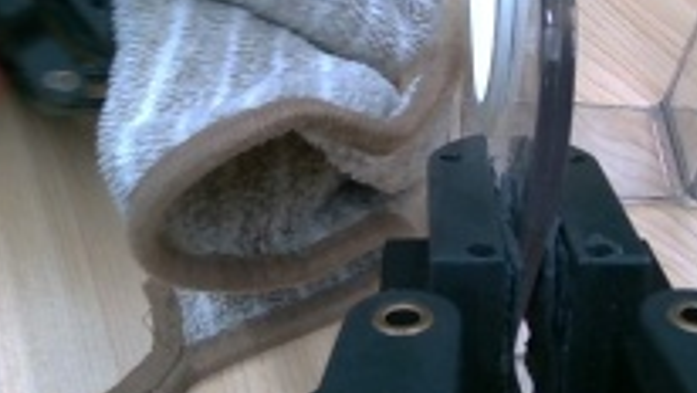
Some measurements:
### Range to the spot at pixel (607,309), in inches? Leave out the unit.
3.0

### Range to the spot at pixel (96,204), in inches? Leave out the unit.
9.4

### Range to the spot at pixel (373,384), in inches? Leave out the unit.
2.5

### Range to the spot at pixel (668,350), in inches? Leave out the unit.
2.5

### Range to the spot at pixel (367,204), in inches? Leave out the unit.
8.3

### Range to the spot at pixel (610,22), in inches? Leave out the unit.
11.2

